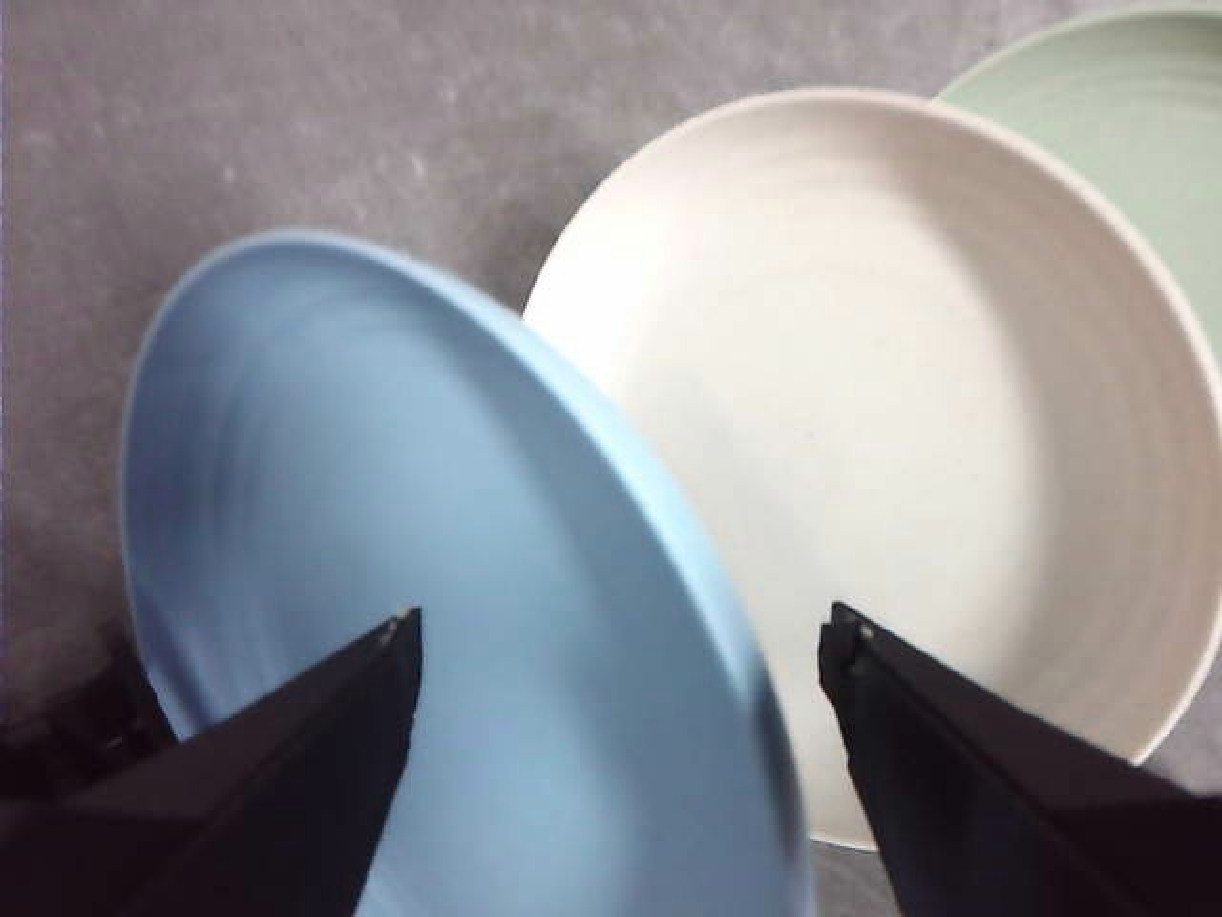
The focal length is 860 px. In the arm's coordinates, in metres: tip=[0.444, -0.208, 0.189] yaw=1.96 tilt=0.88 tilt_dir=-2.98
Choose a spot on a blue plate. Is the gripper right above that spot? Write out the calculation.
Blue plate: pixel (478, 631)
Going straight down, the gripper lands at: (573, 692)
Offset right in the image ≈ -0.017 m
Offset up in the image ≈ 0.016 m
Image right, in the arm's axes = (cos(yaw), sin(yaw)) = (cos(1.96), sin(1.96)) = (-0.379, 0.925)
Image up, in the arm's axes = (-sin(yaw), cos(yaw)) = (-0.925, -0.379)
Move = offset right × image right + offset up × image up = -0.017 × (-0.379, 0.925) + 0.016 × (-0.925, -0.379) = (-0.008, -0.022) m
New position = tip + move = (0.444, -0.208) + (-0.008, -0.022) = (0.436, -0.230) m
Distance to move = √((-0.008)² + (-0.022)²) = 0.023 m
Lined up (within 0.02 m)? 0.023 ≥ 0.02, so no
